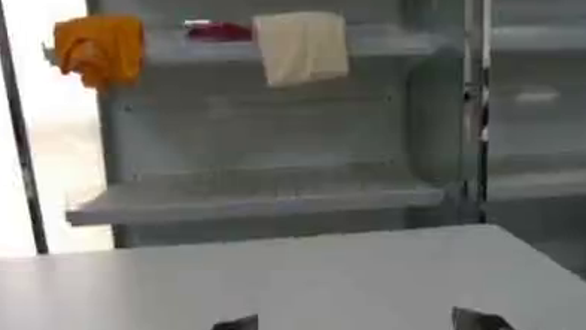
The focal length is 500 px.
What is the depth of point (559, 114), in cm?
160.5
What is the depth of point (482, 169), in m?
1.12
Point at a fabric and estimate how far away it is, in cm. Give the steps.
Location: (303, 45)
Edges: (261, 52), (347, 44)
Span in pixels = √((347 - 261)² + (52 - 44)²) = 86 px
Physical span ≈ 19.6 cm
Depth = focal length × physical span / span in pixels = 500 × 19.6 / 86 = 114.0 cm
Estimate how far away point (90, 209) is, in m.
1.16
